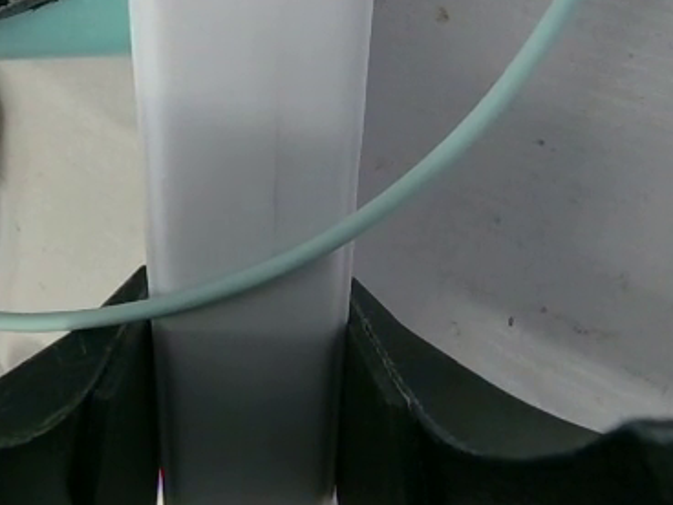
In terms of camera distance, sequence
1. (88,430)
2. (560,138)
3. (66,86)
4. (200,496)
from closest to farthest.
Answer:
(88,430)
(200,496)
(560,138)
(66,86)

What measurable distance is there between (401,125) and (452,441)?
10.3 centimetres

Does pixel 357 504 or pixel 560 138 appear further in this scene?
pixel 560 138

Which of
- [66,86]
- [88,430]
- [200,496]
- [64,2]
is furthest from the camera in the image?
[66,86]

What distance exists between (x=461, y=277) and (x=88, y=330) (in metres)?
0.090

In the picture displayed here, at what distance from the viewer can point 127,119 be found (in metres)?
0.202

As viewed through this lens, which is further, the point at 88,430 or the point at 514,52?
the point at 514,52

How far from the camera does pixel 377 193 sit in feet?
0.552

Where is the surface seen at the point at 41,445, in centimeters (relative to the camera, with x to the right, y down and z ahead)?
(-2.5, 1.6, 5.9)

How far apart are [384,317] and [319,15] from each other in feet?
0.176

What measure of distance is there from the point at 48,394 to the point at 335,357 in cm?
4.5

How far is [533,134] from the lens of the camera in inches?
5.67

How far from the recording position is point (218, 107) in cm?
8.8

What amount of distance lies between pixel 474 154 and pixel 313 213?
6.6 centimetres

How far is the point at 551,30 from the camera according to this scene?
13.0 centimetres

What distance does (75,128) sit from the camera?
0.216 metres

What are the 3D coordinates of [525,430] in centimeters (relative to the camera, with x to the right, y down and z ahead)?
(1.9, 1.8, 7.7)

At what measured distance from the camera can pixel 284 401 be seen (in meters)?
0.113

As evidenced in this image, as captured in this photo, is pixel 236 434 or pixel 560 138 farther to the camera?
pixel 560 138

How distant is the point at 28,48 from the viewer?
0.105 meters

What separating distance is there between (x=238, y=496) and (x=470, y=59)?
0.303 feet

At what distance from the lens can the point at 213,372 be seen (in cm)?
10.9

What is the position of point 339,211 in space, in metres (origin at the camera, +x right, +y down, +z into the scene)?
(0.000, -0.006, 0.098)
